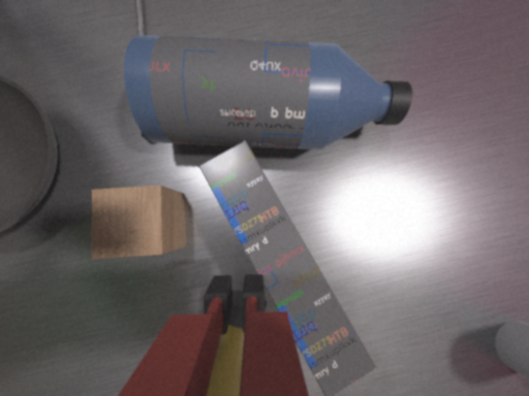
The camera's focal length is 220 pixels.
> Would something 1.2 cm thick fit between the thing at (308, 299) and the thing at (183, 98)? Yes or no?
No.
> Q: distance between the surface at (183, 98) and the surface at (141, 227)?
About 8.5 cm.
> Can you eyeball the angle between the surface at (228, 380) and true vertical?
About 67°.
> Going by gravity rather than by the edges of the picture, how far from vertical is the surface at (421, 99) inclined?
About 90°.
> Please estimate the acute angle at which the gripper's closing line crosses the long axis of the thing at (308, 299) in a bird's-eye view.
About 61°.
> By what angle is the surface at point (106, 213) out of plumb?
About 90°.
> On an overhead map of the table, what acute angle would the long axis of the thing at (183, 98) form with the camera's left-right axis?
About 2°.
